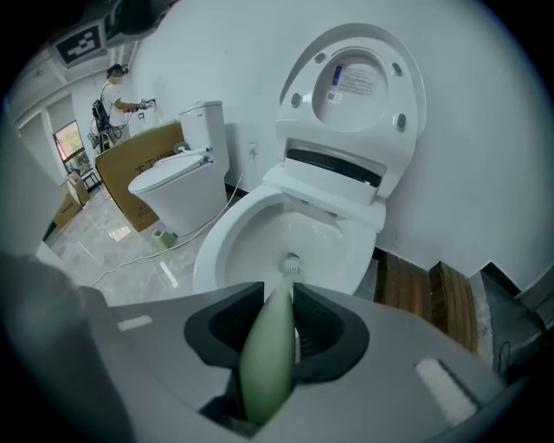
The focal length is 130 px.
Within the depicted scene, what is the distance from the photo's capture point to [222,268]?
0.873 feet

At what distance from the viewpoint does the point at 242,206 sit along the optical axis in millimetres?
361

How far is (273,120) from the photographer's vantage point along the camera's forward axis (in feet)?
1.816

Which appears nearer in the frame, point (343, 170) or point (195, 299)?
point (195, 299)

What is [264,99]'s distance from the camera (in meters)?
0.500

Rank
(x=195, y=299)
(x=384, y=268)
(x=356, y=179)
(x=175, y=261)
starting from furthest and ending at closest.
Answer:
1. (x=175, y=261)
2. (x=384, y=268)
3. (x=356, y=179)
4. (x=195, y=299)

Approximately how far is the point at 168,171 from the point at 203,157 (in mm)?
202

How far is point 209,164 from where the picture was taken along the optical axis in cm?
64.5

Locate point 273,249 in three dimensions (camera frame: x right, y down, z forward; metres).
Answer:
(-0.025, 0.112, 0.483)

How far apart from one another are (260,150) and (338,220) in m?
0.582

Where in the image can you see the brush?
[267, 364]

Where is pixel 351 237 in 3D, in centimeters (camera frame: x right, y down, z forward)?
(18.3, 4.5, 30.4)

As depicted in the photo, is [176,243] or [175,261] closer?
[175,261]

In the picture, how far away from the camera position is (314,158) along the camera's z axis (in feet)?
1.192

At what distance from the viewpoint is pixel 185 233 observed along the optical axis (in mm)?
722

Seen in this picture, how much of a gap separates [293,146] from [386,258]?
730 mm

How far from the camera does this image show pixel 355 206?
0.332 meters

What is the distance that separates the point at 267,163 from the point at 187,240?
2.252 ft
